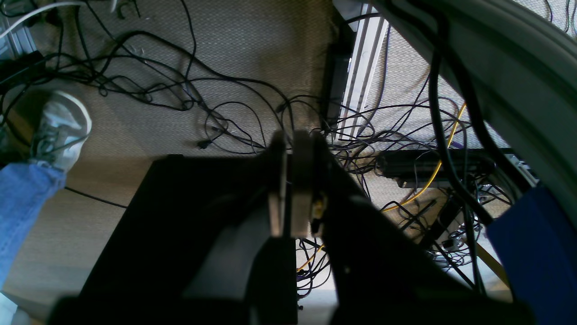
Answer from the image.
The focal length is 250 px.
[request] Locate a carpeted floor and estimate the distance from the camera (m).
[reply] column 252, row 41, 0.584 meters
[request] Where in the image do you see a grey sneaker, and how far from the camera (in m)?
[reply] column 61, row 128, 0.686 meters
